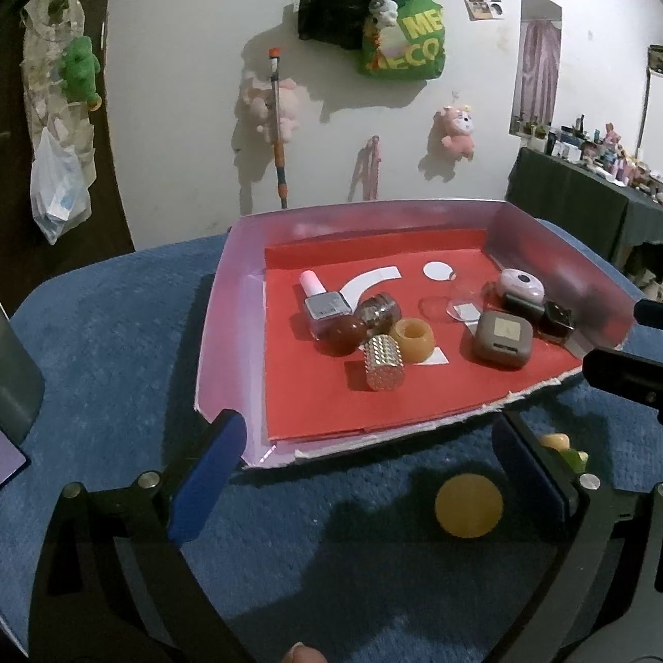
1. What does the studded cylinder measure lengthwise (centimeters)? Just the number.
3.8
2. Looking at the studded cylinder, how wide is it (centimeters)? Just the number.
2.4
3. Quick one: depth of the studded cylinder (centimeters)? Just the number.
19.6
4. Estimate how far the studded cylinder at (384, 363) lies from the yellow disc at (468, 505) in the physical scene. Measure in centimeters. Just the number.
10.0
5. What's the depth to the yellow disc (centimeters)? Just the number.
13.7
